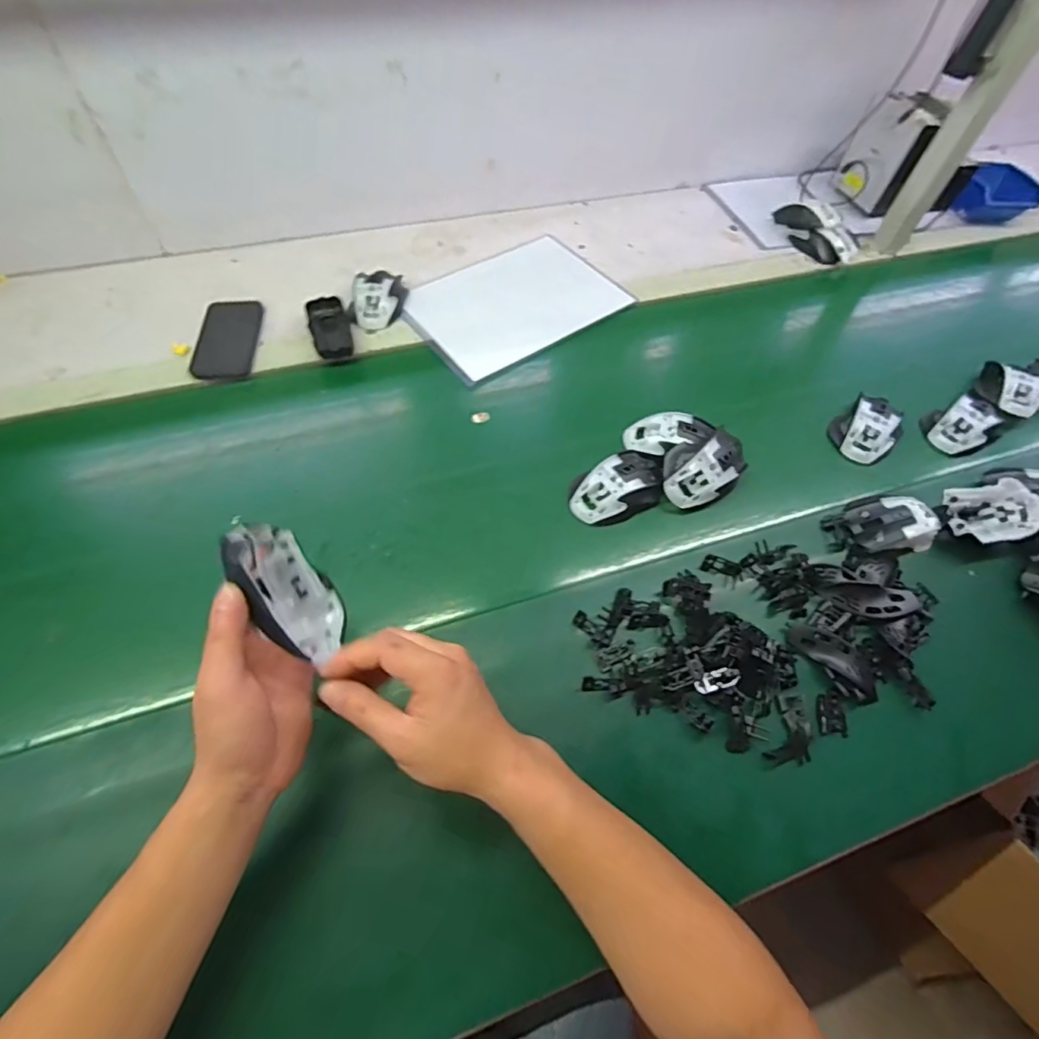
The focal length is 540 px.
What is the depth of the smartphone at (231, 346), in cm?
73.6
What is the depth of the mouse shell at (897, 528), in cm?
61.7
